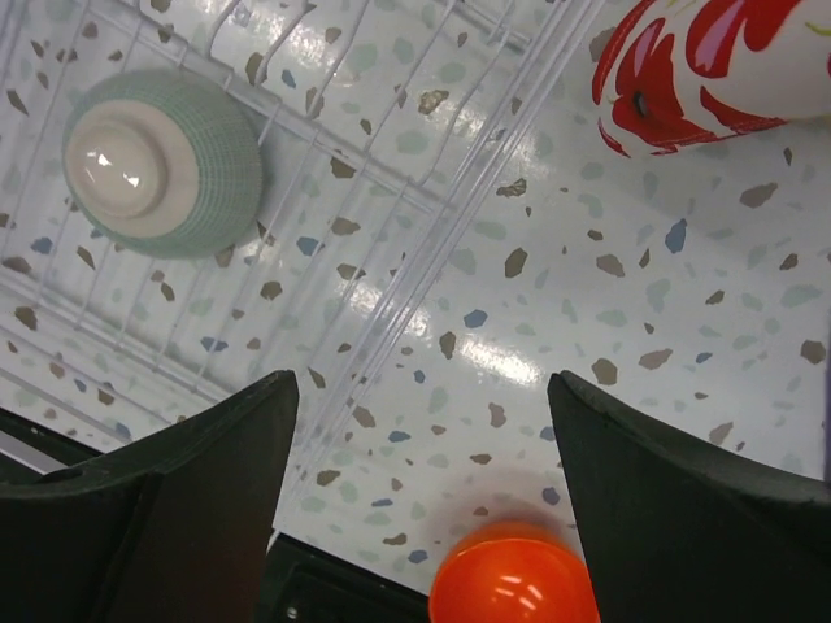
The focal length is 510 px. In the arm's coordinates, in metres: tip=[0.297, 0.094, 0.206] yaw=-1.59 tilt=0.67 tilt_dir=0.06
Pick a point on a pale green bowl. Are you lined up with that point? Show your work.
Pale green bowl: pixel (217, 130)
Going straight down, the gripper lands at: (443, 283)
Offset right in the picture ≈ -0.121 m
Offset up in the picture ≈ 0.091 m
Picture right, in the arm's axes = (cos(yaw), sin(yaw)) = (cos(-1.59), sin(-1.59)) = (-0.019, -1.000)
Picture up, in the arm's axes = (-sin(yaw), cos(yaw)) = (1.000, -0.019)
Move = offset right × picture right + offset up × picture up = -0.121 × (-0.019, -1.000) + 0.091 × (1.000, -0.019) = (0.093, 0.119) m
Goal = tip + move = (0.297, 0.094) + (0.093, 0.119) = (0.390, 0.213) m
Length of the move = √(0.093² + 0.119²) = 0.151 m
Lined up (within 0.02 m)? 0.151 ≥ 0.02, so no
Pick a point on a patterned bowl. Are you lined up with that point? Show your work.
Patterned bowl: pixel (162, 165)
Going straight down, the gripper lands at: (443, 283)
Offset right in the picture ≈ -0.140 m
Offset up in the picture ≈ 0.071 m
Picture right, in the arm's axes = (cos(yaw), sin(yaw)) = (cos(-1.59), sin(-1.59)) = (-0.019, -1.000)
Picture up, in the arm's axes = (-sin(yaw), cos(yaw)) = (1.000, -0.019)
Move = offset right × picture right + offset up × picture up = -0.140 × (-0.019, -1.000) + 0.071 × (1.000, -0.019) = (0.074, 0.139) m
Goal = tip + move = (0.297, 0.094) + (0.074, 0.139) = (0.371, 0.233) m
Length of the move = √(0.074² + 0.139²) = 0.157 m
Lined up (within 0.02 m)? 0.157 ≥ 0.02, so no
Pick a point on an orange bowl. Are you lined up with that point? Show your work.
Orange bowl: pixel (509, 571)
Going straight down, the gripper lands at: (443, 283)
Offset right in the picture ≈ 0.050 m
Offset up in the picture ≈ -0.210 m
Picture right, in the arm's axes = (cos(yaw), sin(yaw)) = (cos(-1.59), sin(-1.59)) = (-0.019, -1.000)
Picture up, in the arm's axes = (-sin(yaw), cos(yaw)) = (1.000, -0.019)
Move = offset right × picture right + offset up × picture up = 0.050 × (-0.019, -1.000) + (-0.210) × (1.000, -0.019) = (-0.211, -0.046) m
Goal = tip + move = (0.297, 0.094) + (-0.211, -0.046) = (0.086, 0.048) m
Length of the move = √((-0.211)² + (-0.046)²) = 0.216 m
Lined up (within 0.02 m)? 0.216 ≥ 0.02, so no
